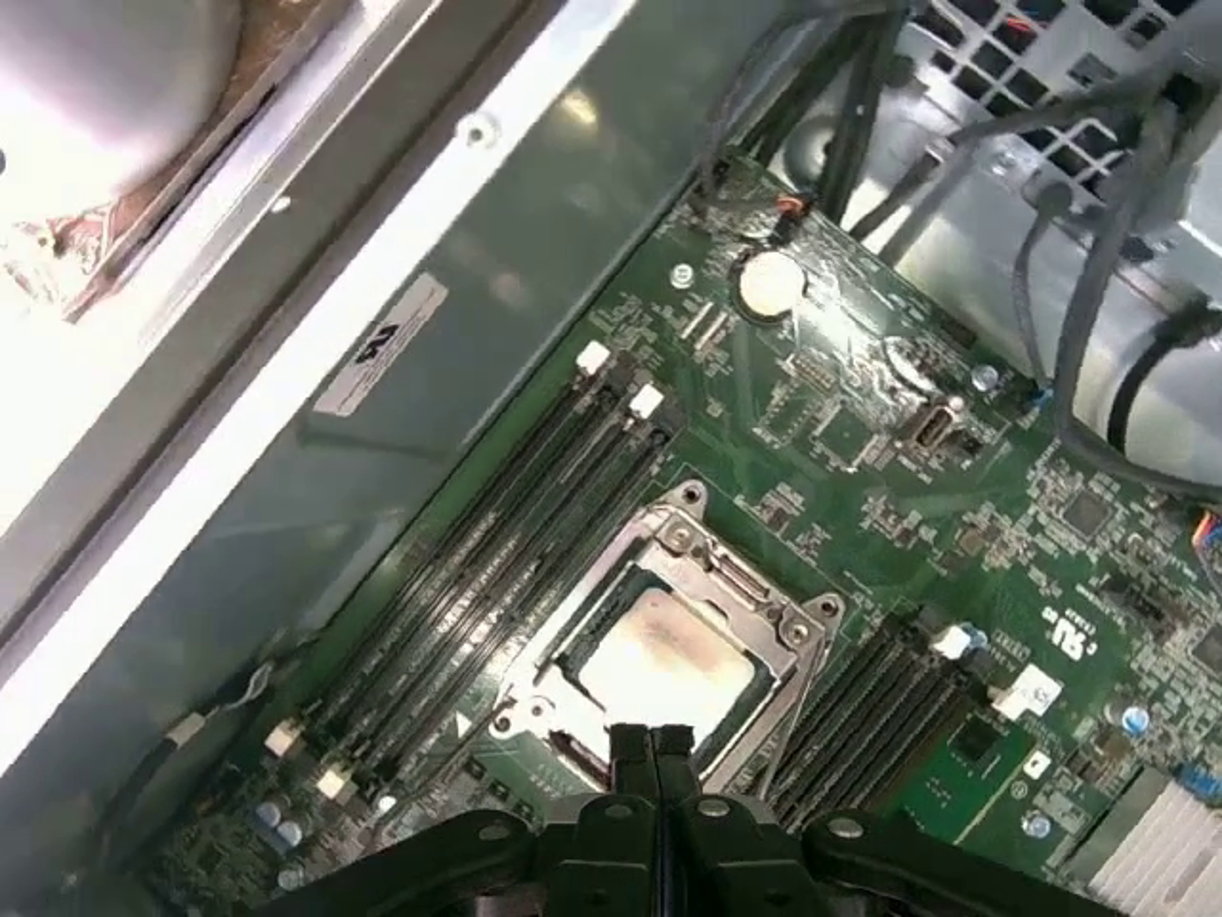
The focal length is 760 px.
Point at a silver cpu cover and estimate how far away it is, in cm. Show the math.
Location: (673, 631)
Opposite edges: (571, 588), (763, 742)
Span in pixels = √((763 - 571)² + (742 - 588)²) = 246 px
Physical span ≈ 7.6 cm
Distance from the camera = focal length · physical span / span in pixels = 760 · 7.6 / 246 = 23.5 cm
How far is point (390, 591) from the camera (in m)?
0.24
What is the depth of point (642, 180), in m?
0.20
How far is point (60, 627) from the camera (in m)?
0.09
